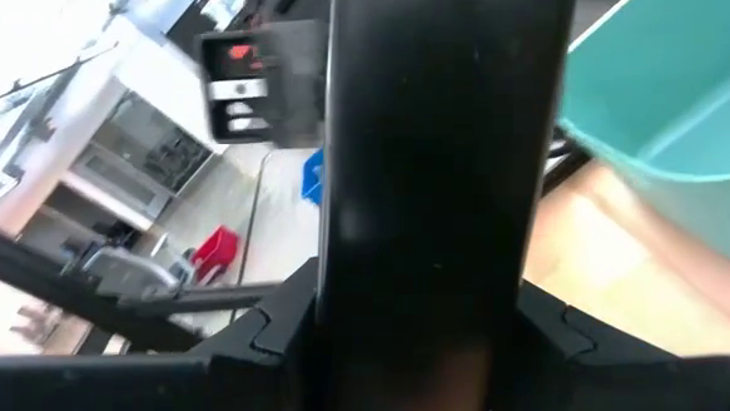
Question: Depth-wise, how much farther is the point at x=153, y=128 than the point at x=102, y=3? A rough figure will do.
Answer: 0.7 metres

Question: Depth-wise, how much farther is the point at x=68, y=188 than the point at x=512, y=291? A rough figure will do.
Answer: 4.3 metres

Question: Depth-wise, how much farther is the point at x=154, y=135 than the point at x=204, y=311? A rough figure will do.
Answer: 4.3 metres

Question: Give the 3D distance separating the point at x=204, y=311 and the point at x=102, y=3. A rough figure will do.
Answer: 5.0 metres

